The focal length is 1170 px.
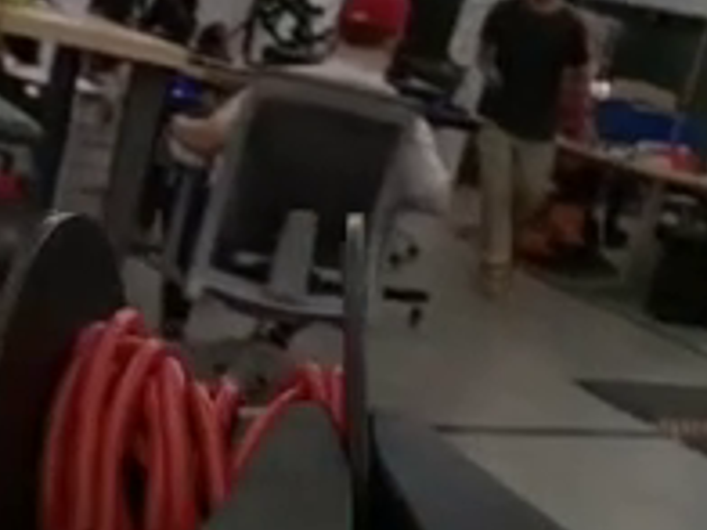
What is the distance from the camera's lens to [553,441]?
3.997 meters

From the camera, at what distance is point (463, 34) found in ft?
18.637

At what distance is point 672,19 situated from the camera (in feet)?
19.333

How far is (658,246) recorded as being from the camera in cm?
608.8

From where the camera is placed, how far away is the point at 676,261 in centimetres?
603.8

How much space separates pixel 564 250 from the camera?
6243mm

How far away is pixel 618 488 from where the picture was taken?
12.170ft

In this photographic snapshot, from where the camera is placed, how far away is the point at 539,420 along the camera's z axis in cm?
418.0

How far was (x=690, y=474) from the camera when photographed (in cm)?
405.8
